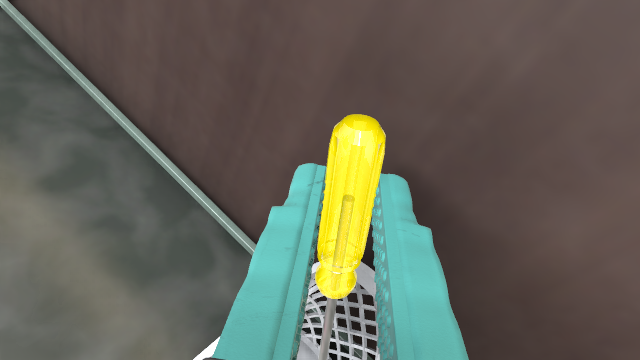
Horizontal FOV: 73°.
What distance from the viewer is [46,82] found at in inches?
13.68

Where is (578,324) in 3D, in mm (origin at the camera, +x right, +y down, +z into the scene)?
(118, 66, 196)

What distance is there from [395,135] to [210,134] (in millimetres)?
143

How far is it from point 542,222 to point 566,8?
86mm

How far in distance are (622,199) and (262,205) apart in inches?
8.12

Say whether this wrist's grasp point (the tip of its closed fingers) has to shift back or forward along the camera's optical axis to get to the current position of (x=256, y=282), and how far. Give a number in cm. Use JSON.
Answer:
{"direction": "back", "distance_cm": 7.1}

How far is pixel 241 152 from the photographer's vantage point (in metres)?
0.284

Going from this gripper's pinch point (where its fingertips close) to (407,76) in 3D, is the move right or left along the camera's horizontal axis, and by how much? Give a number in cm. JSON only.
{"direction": "right", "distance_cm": 2.7}

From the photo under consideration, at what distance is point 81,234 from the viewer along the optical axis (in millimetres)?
287

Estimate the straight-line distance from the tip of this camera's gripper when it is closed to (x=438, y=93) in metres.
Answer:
0.058

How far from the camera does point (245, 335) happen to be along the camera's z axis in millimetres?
82

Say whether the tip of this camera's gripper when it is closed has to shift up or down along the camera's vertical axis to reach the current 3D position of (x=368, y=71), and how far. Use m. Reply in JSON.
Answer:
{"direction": "up", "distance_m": 0.053}

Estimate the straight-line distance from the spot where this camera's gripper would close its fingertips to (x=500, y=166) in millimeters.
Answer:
67

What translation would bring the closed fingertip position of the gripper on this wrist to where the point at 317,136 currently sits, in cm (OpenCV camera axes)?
(-1.3, -2.7, 6.9)

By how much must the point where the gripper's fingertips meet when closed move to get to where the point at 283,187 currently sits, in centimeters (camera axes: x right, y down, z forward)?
(-3.5, 0.1, 10.8)

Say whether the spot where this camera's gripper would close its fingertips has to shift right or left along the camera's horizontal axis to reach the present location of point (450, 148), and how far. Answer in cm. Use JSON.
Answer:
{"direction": "right", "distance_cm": 4.7}

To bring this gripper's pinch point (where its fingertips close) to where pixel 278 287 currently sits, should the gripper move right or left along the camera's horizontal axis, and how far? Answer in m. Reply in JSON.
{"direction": "left", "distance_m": 0.021}

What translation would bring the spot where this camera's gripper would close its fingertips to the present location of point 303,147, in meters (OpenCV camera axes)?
(-0.021, -0.022, 0.080)

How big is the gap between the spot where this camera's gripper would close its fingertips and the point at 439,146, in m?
0.054

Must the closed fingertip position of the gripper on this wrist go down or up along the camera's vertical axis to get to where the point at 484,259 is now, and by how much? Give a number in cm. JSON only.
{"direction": "down", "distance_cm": 3.5}
